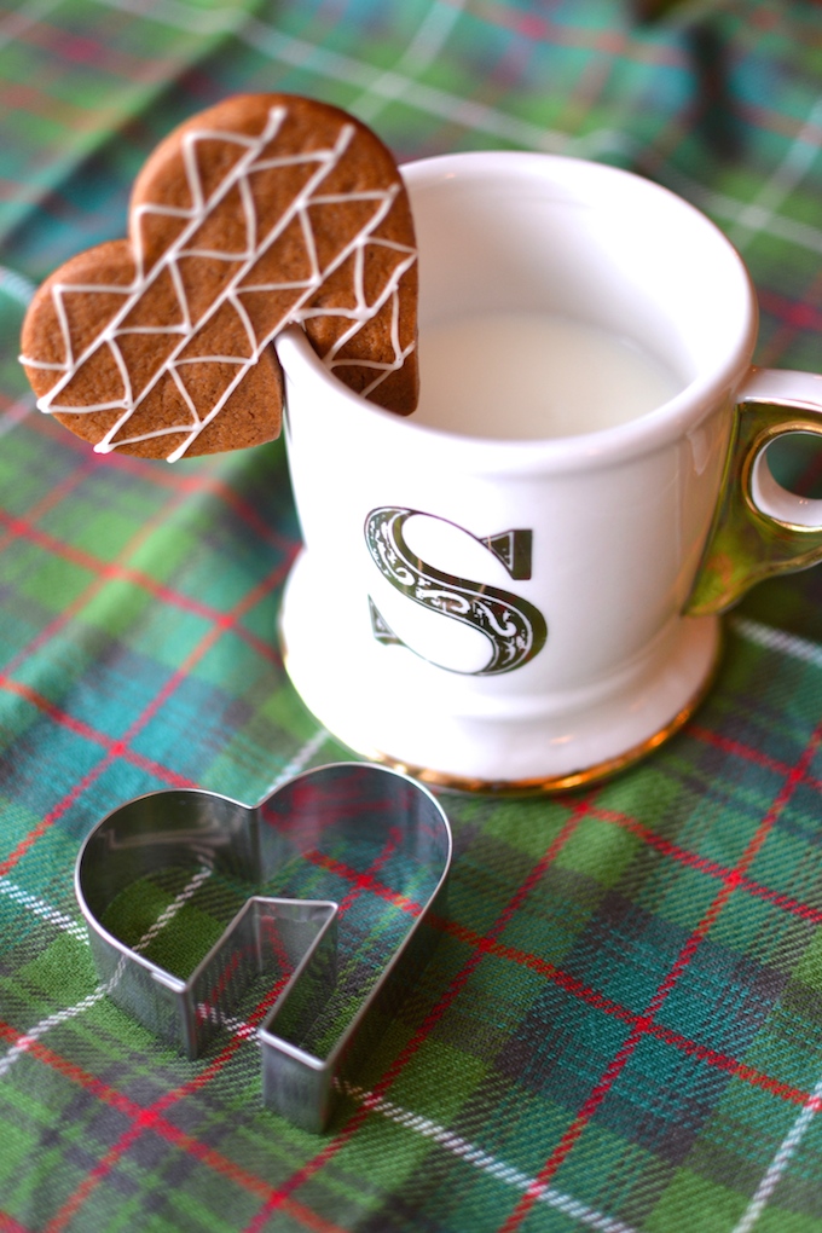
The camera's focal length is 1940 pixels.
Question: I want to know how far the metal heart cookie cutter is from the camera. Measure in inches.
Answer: 13.2

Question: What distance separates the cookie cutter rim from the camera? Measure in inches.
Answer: 13.2

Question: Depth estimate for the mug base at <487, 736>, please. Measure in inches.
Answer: 14.8

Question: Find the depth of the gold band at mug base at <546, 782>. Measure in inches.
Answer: 14.8

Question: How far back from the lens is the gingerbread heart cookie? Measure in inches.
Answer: 12.5

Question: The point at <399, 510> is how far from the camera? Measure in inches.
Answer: 13.0

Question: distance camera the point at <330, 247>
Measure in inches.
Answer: 12.5

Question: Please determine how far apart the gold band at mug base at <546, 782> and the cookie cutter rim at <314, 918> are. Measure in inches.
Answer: 2.4

